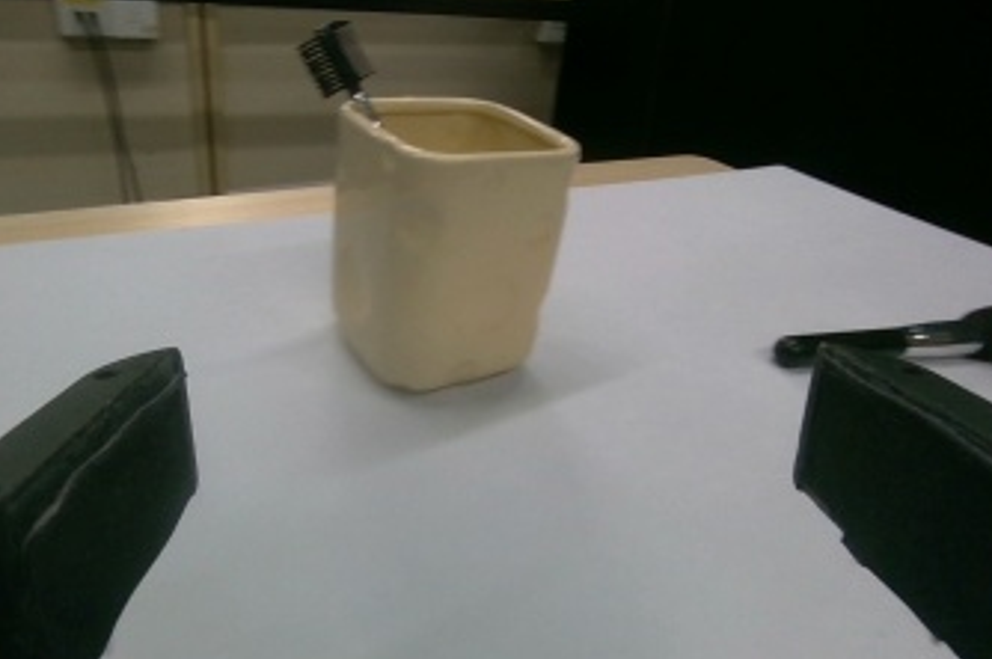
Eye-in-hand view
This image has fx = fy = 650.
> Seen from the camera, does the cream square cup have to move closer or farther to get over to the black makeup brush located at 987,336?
Farther.
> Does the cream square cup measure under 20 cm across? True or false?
True.
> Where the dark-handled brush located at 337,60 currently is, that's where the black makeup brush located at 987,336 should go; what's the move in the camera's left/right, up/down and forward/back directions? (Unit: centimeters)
35.2 cm left, 11.3 cm up, 10.0 cm back.
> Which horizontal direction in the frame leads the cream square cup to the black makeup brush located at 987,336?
Right.
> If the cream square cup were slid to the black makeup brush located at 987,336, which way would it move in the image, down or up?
Down.
